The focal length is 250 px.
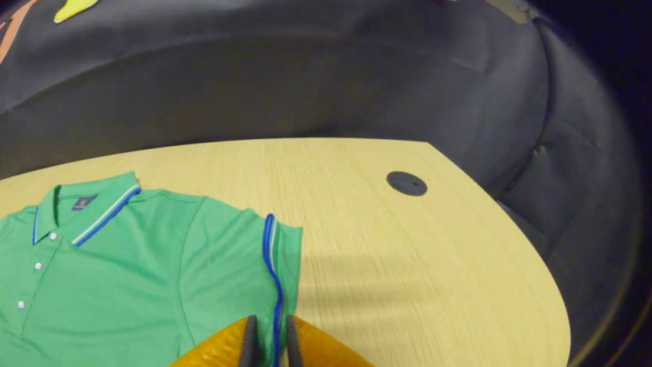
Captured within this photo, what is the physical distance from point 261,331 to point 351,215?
14.5 centimetres

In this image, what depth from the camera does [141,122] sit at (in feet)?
0.981

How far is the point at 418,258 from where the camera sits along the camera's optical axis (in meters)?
0.192

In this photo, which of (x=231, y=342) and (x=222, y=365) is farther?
(x=231, y=342)

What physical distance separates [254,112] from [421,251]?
0.310 m

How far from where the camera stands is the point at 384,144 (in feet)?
1.328

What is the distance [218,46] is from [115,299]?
1.158 ft

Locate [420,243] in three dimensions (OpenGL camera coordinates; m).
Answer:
(0.088, -0.057, -0.208)

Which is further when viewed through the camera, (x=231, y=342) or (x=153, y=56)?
(x=153, y=56)

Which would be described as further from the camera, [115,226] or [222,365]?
[115,226]

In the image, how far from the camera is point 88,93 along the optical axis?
22.6cm

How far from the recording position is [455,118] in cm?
42.1

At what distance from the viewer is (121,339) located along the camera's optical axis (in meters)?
0.079

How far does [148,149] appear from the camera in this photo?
0.327 metres

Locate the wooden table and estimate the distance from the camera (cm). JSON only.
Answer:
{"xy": [417, 277], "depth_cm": 17.3}

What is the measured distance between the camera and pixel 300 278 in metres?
0.161

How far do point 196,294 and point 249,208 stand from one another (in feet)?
0.357

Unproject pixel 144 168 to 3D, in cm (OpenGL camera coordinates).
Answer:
(-24.7, 3.3, -27.3)
